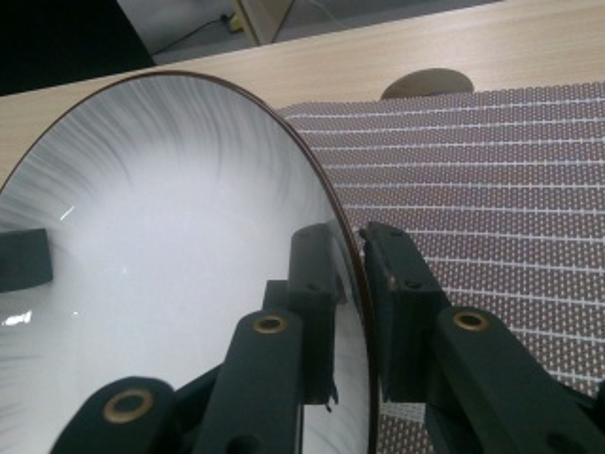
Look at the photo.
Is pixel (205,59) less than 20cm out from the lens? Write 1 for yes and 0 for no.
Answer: 0
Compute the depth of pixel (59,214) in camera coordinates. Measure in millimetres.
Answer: 175mm
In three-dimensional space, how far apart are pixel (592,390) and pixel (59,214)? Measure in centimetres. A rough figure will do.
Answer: 21cm
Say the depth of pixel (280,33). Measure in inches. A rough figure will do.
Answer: 68in
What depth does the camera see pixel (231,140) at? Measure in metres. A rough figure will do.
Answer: 0.14m
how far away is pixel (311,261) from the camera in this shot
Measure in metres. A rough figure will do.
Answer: 0.08m
